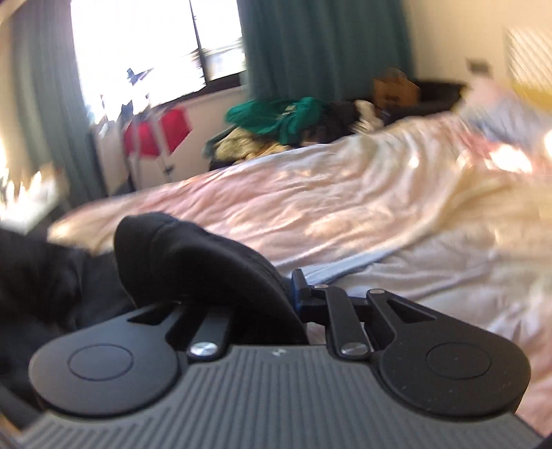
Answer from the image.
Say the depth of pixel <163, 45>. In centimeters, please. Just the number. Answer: 145.8
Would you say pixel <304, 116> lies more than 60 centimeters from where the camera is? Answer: yes
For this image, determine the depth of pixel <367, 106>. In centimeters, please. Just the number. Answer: 130.1
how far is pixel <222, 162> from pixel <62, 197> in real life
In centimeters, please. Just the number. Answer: 127.8
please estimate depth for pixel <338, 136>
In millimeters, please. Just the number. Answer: 1240
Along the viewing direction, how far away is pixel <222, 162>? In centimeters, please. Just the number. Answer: 142.5
